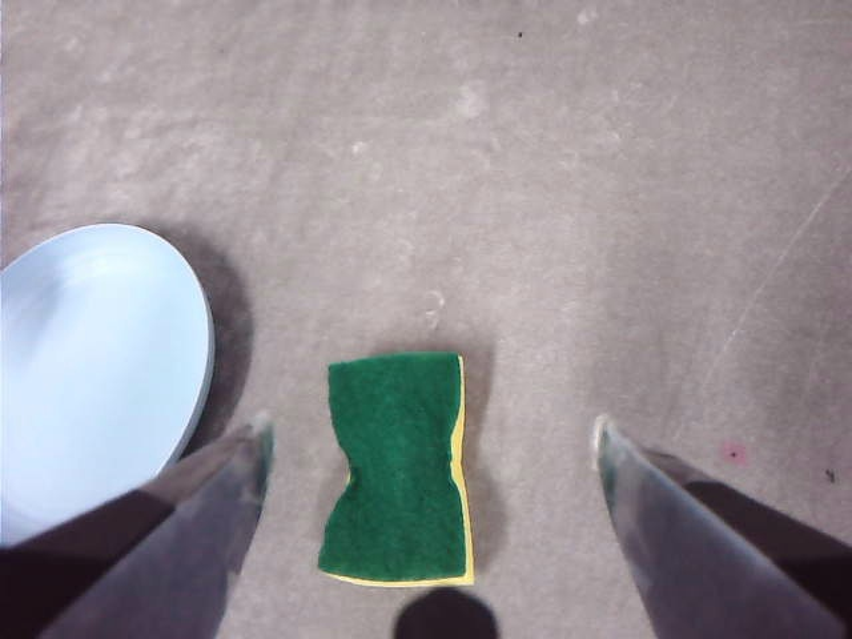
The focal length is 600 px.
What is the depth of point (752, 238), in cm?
29.4
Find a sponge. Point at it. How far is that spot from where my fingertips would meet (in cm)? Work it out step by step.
Where the fingertips would meet: at (436, 433), depth ≈ 13.4 cm
Sponge: at (397, 529), depth ≈ 25.6 cm
Forward = object depth − fingertip depth = 25.6 − 13.4 = 12.2 cm
Right of the fingertips ≈ -1.7 cm
Down from the fingertips ≈ 6.4 cm
Total distance = √(forward² + right² + down²) = √(12.2² + (-1.7)² + 6.4²) = 13.9 cm
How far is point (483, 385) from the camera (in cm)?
30.5
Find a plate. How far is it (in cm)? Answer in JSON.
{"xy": [108, 333], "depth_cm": 37.6}
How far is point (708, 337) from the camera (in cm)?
28.3
